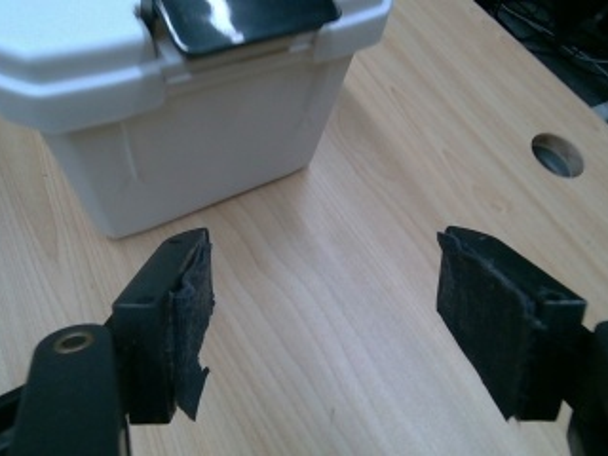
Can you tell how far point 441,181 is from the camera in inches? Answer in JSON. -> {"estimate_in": 13.0}
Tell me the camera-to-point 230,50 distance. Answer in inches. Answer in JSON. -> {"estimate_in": 5.4}
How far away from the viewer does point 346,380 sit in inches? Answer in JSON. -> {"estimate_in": 9.6}
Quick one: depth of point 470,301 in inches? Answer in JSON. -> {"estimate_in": 3.5}
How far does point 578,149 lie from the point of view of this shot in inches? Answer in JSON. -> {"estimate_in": 14.9}
